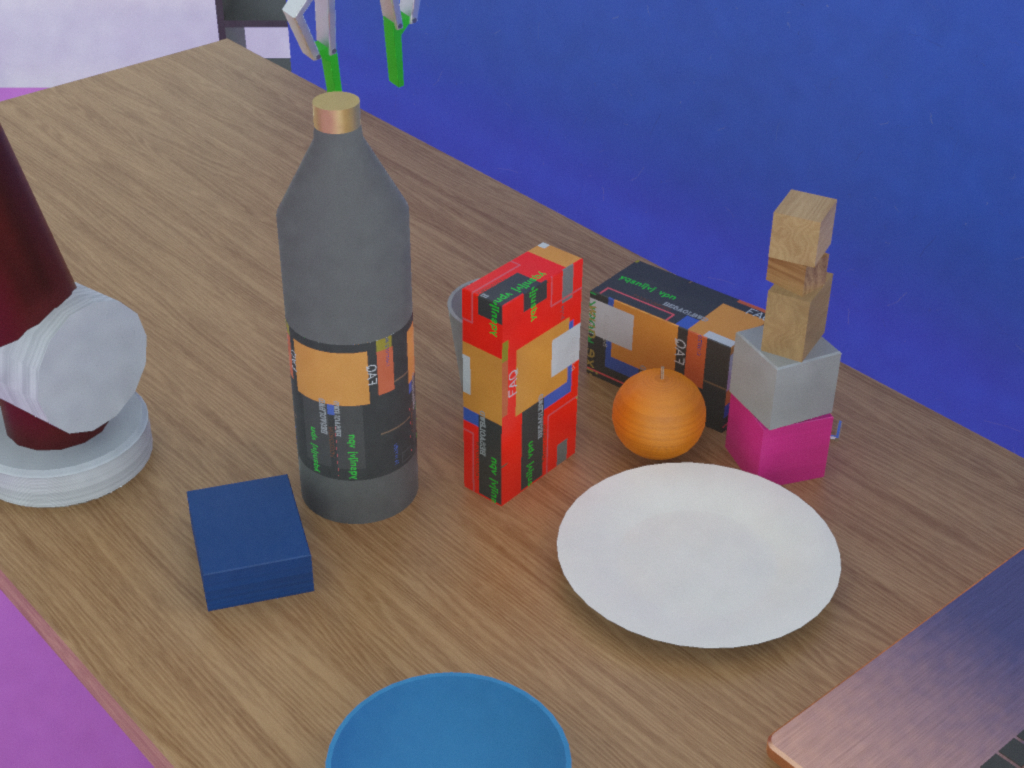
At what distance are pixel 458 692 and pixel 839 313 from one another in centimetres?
63.5

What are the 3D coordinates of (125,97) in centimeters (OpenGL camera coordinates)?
(-44.5, 33.0, -171.0)

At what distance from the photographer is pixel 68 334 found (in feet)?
3.375

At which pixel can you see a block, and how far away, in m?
(795, 320), 1.045 m

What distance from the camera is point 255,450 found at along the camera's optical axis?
115.4cm

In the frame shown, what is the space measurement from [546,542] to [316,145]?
0.327 m

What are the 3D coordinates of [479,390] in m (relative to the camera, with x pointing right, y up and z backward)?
(-0.023, -0.005, -1.056)

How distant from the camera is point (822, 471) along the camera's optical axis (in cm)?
112.8

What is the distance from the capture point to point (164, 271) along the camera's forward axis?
4.532 ft

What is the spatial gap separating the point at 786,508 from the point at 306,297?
1.245 feet

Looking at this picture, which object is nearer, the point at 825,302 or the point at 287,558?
the point at 287,558

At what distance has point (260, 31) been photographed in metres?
3.281

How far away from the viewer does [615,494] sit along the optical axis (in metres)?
1.091

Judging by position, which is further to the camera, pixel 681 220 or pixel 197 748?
pixel 681 220

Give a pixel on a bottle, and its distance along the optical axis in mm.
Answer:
(349, 323), 984 mm

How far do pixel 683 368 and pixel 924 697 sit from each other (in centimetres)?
34.4

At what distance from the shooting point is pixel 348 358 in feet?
3.280

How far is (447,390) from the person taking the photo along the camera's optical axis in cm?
122.4

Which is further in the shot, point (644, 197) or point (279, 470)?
point (644, 197)
